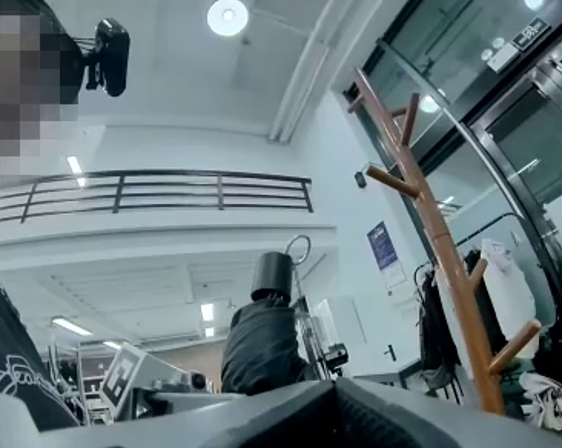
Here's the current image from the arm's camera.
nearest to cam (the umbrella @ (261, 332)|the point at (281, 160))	The umbrella @ (261, 332)
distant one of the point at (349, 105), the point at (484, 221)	The point at (349, 105)
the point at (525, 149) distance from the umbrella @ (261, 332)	2.1 metres
